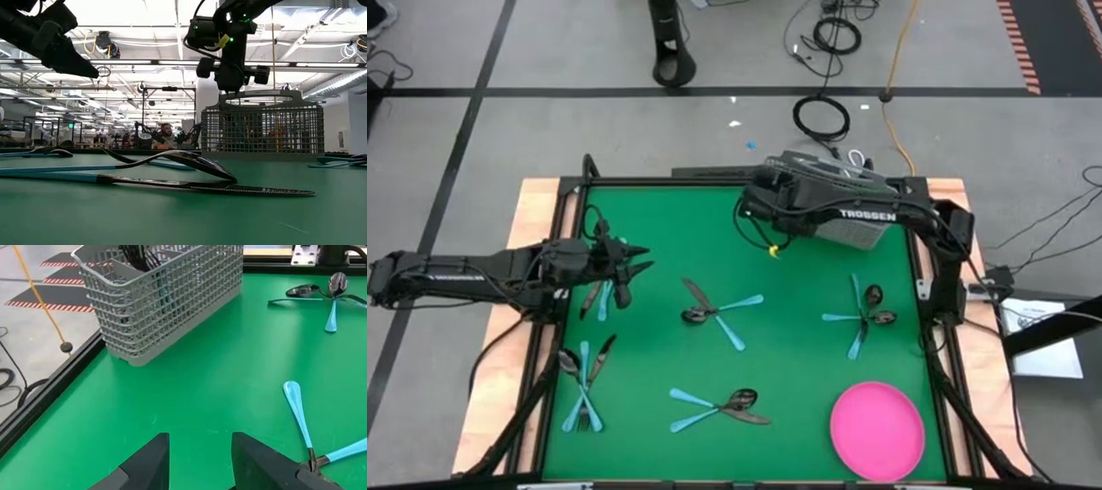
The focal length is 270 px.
Prompt: How far left or right of the fingertips is the caddy at 159,303 (cm)? Reply in plain English.
Response: Roughly 4.1 centimetres to the left.

Prompt: depth of the caddy at 159,303
(Unit: cm) Reply in plain English.
Response: Looks like 41.4 centimetres.

Prompt: Should the gripper go up or down in the onboard camera view so it's aimed squarely at the caddy at 159,303? Reply in plain English.
Response: Up in the wrist-cam view.

